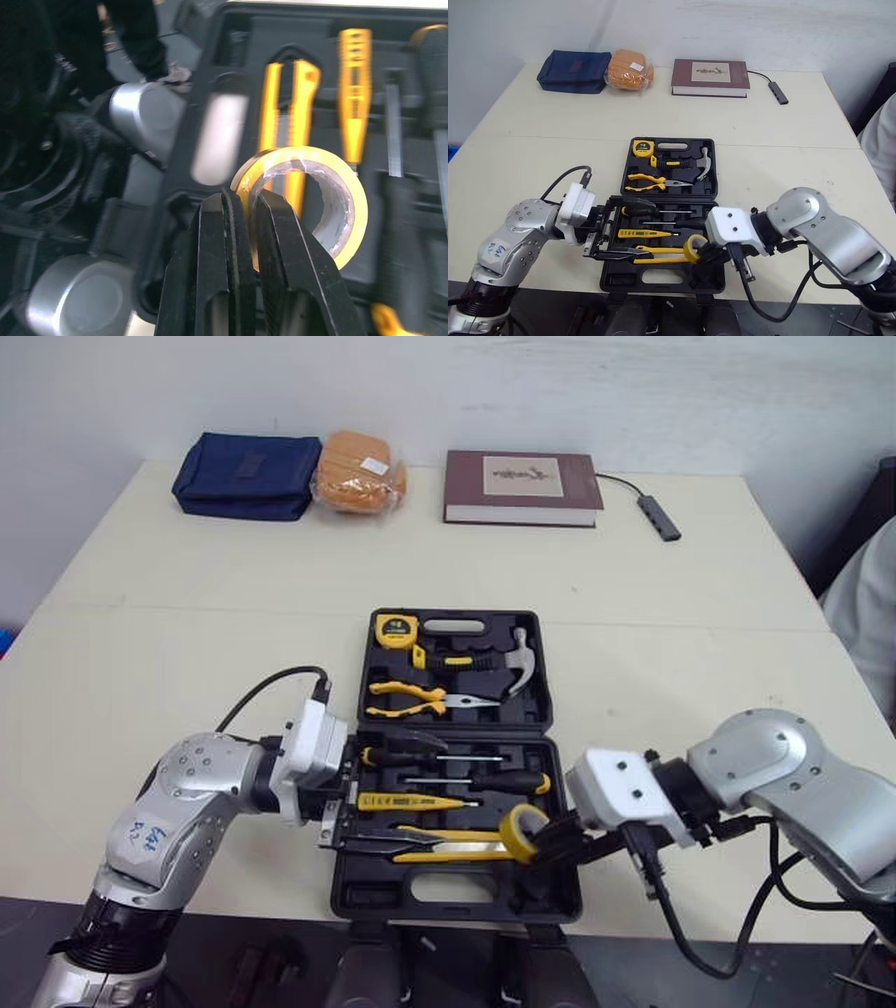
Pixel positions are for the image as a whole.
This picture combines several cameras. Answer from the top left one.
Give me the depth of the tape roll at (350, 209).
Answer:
9.0 cm
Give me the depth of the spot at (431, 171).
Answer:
15.3 cm
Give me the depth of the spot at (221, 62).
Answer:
20.5 cm
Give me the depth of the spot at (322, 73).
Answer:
19.1 cm
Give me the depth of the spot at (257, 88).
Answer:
19.1 cm
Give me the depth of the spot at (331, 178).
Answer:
9.1 cm
